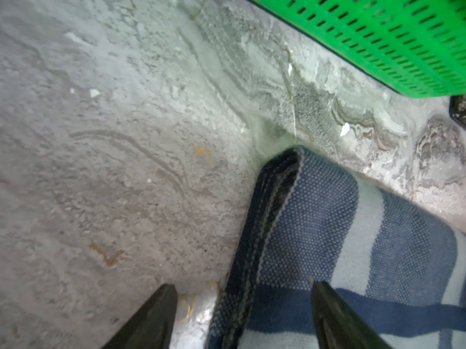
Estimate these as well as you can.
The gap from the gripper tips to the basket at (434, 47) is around 16 centimeters.
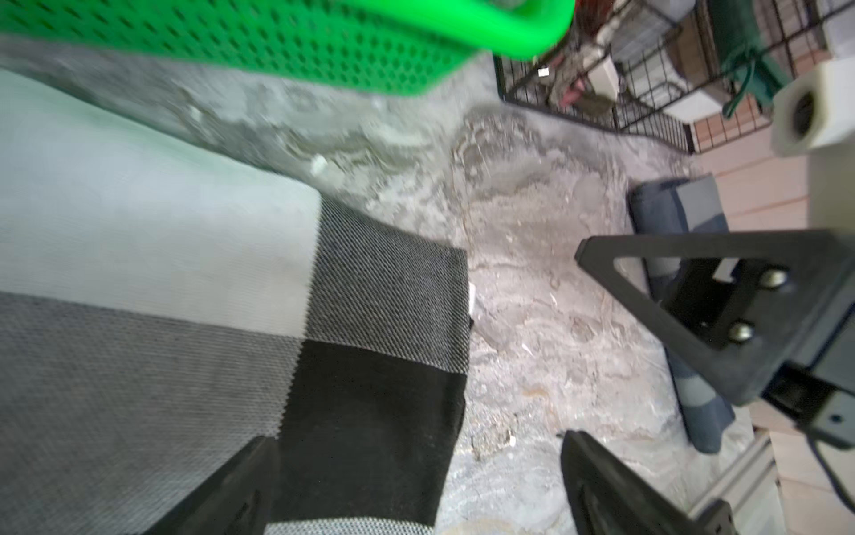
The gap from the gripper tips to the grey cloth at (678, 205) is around 42 centimeters.
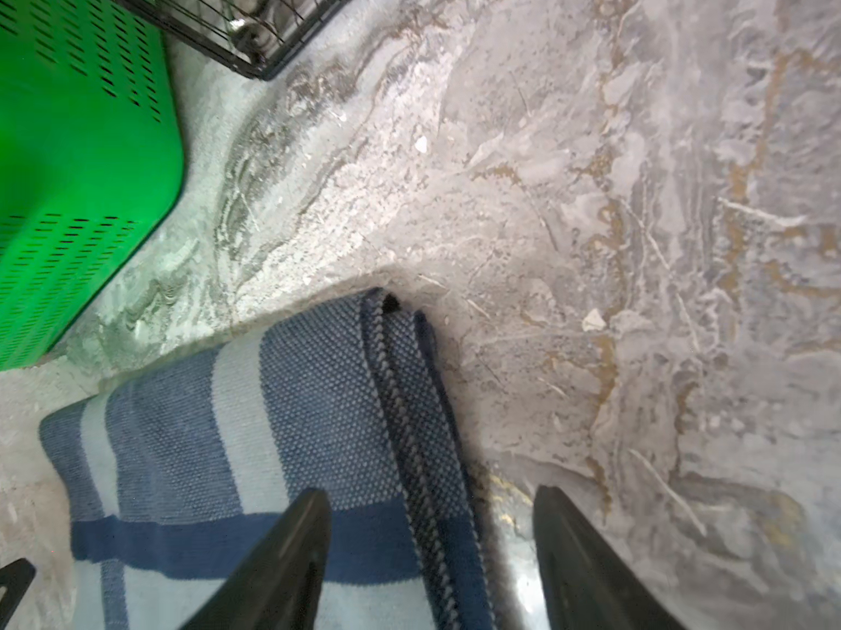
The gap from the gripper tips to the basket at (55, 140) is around 22 centimeters.
